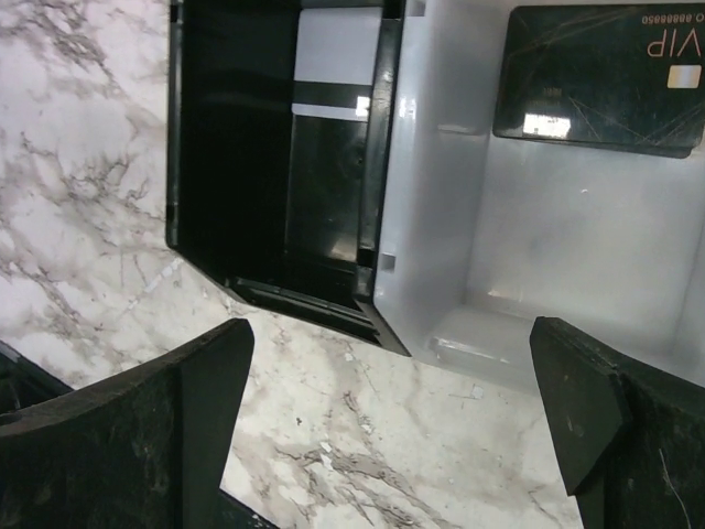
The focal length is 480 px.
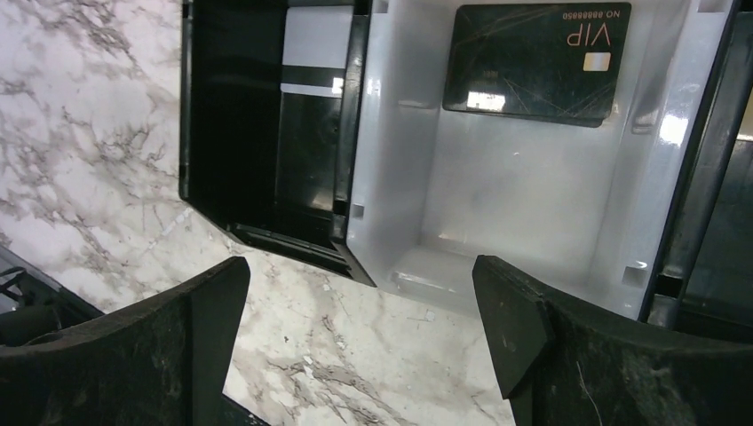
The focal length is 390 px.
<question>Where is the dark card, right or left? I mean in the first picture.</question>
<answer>right</answer>
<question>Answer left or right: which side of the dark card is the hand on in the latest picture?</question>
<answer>left</answer>
